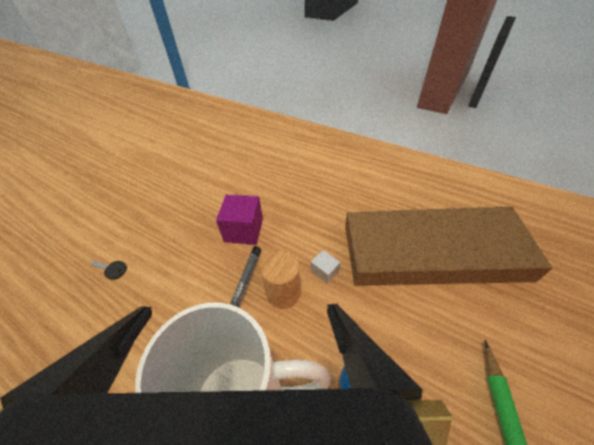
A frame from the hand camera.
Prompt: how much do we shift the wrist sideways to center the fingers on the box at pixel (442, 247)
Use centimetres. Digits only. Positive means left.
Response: -18.9

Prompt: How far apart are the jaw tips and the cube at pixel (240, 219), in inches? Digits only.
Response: 8.3

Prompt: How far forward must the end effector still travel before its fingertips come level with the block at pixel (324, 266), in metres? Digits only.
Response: 0.174

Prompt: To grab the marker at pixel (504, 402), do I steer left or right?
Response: right

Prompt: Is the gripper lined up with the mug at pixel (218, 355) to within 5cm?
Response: nope

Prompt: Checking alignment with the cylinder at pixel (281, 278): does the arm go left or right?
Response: right

